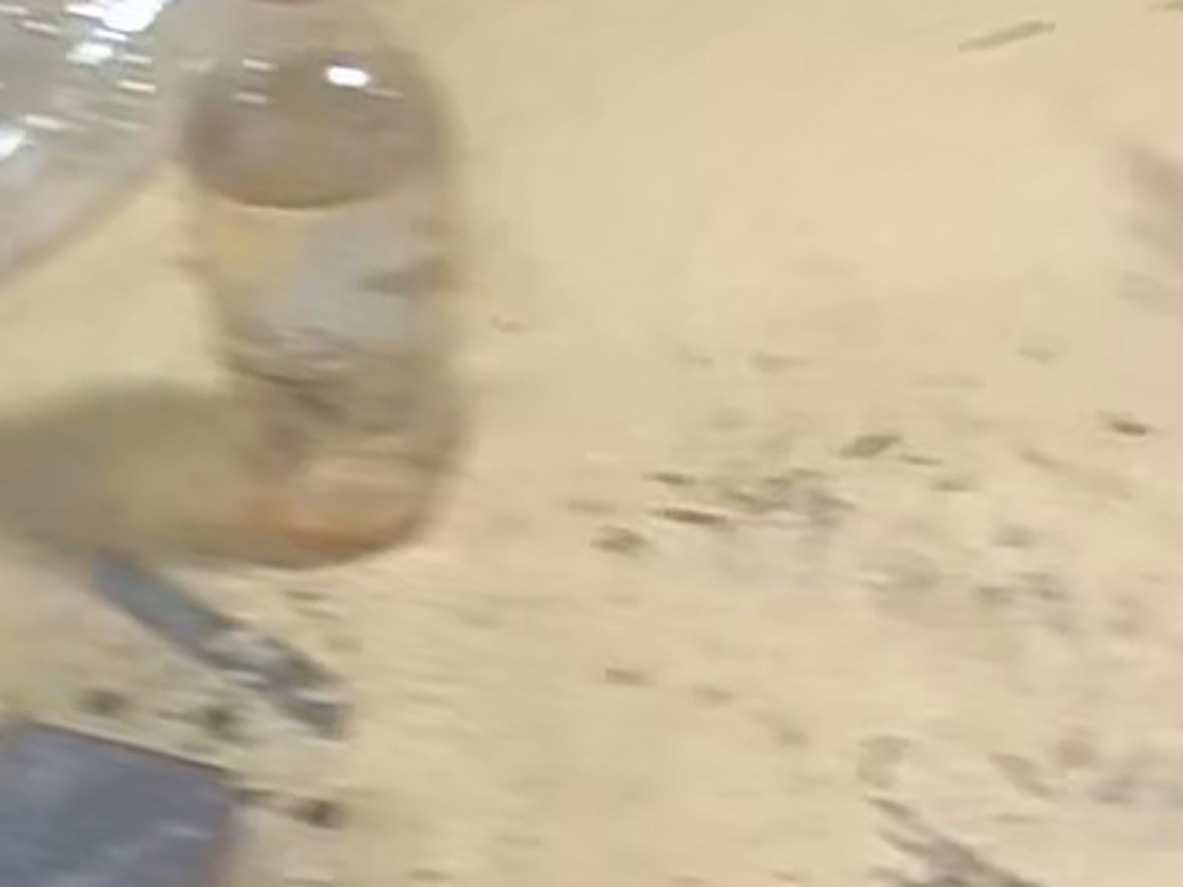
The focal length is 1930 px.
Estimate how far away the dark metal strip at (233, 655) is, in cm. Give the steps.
Opposite edges: (89, 561), (345, 714)
Real size ≈ 8.8 cm
Apparent size = √((345 − 89)² + (714 − 561)²) = 298 px
Depth = focal length × real size ÷ apparent size = 1930 × 8.8 ÷ 298 = 57.0 cm
